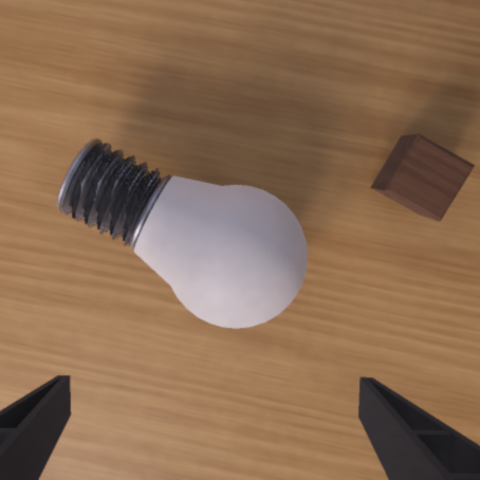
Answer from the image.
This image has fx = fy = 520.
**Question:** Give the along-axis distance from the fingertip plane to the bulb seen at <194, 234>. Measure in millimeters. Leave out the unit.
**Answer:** 21

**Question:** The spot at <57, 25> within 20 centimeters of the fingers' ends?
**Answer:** Yes.

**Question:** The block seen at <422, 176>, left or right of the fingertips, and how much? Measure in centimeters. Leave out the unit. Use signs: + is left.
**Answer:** -6.2

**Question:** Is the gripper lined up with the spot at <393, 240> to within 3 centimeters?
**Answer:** No.

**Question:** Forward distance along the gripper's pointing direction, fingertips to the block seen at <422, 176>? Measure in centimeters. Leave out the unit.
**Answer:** 3.7

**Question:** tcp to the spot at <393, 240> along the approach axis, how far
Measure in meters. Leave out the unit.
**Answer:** 0.056

